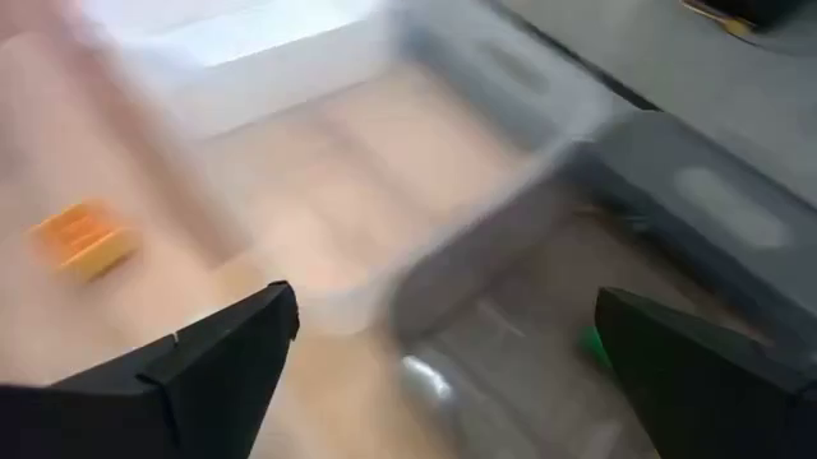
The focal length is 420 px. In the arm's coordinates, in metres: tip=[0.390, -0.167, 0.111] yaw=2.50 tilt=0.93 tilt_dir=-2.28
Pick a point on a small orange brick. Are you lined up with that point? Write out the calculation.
Small orange brick: pixel (81, 239)
Spot straight below the gripper: (409, 397)
Offset right in the image ≈ -0.177 m
Offset up in the image ≈ 0.072 m
Image right, in the arm's axes = (cos(yaw), sin(yaw)) = (cos(2.50), sin(2.50)) = (-0.801, 0.598)
Image up, in the arm's axes = (-sin(yaw), cos(yaw)) = (-0.598, -0.801)
Move = offset right * image right + offset up * image up = -0.177 * (-0.801, 0.598) + 0.072 * (-0.598, -0.801) = (0.099, -0.164) m
Target = tip + move = (0.390, -0.167) + (0.099, -0.164) = (0.489, -0.331) m
Distance to move = sqrt(0.099^2 + (-0.164)^2) = 0.192 m
Lined up (within 0.02 m)? 0.192 >= 0.02, so no
